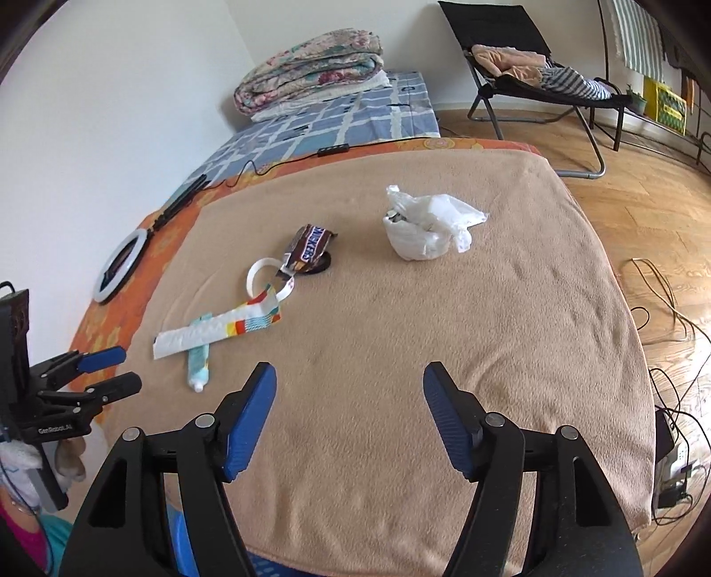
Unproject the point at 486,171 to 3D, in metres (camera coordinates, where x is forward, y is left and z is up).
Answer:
(0.336, -0.200, 0.181)

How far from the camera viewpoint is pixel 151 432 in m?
0.235

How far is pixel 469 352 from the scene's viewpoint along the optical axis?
0.671 ft

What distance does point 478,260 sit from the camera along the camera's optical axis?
255 mm

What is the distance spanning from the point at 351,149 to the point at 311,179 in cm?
14.5

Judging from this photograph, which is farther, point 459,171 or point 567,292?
point 459,171

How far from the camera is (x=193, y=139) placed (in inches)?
37.07

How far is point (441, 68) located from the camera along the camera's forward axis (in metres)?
1.110

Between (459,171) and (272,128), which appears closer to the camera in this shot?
(459,171)

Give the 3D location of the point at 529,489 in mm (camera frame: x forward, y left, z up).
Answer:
(128, -131, -142)

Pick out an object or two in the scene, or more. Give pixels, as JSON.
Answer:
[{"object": "black folding chair", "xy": [495, 26]}]

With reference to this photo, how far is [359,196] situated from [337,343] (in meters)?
0.223

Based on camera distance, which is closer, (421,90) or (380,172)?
(380,172)

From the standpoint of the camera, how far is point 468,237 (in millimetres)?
239

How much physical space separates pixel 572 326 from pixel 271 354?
11.35 inches

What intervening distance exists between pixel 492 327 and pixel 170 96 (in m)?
1.372

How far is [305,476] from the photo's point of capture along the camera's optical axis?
0.179 meters

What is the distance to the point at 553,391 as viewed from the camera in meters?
0.162
